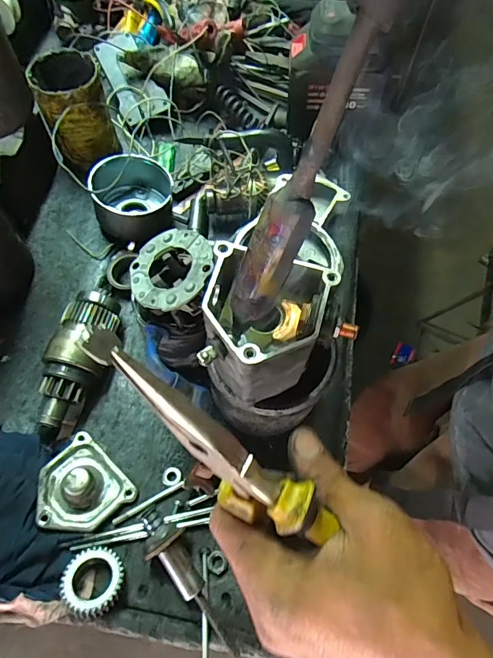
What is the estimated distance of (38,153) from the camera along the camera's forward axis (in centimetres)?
51.8

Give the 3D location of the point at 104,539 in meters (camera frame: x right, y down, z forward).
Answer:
(-0.125, 0.184, 0.376)

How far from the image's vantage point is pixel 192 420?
0.17 metres

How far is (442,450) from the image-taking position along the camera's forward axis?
488 mm

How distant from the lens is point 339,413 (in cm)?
45.4

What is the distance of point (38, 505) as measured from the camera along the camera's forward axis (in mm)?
377

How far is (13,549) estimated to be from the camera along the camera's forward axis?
1.181 ft

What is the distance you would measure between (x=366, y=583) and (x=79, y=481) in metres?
0.27

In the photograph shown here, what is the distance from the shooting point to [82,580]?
0.36 m

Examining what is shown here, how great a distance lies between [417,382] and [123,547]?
47.7 cm

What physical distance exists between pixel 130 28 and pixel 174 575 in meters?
0.74

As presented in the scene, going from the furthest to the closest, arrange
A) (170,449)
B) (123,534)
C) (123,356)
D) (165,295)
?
1. (170,449)
2. (123,534)
3. (165,295)
4. (123,356)

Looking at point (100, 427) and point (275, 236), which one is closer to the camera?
point (275, 236)

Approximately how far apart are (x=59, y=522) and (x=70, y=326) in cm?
17.6

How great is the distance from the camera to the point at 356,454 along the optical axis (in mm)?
1023

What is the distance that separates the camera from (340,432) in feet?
1.50

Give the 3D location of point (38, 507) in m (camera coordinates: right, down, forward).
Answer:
(-0.182, 0.156, 0.376)

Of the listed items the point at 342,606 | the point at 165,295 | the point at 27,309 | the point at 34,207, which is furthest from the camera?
the point at 34,207

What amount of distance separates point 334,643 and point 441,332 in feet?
4.49

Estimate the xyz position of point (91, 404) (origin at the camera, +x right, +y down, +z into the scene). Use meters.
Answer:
(-0.157, 0.076, 0.431)

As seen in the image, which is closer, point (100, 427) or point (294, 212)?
point (294, 212)

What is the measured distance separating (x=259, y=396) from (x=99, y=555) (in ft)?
0.64

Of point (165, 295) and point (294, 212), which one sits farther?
point (165, 295)
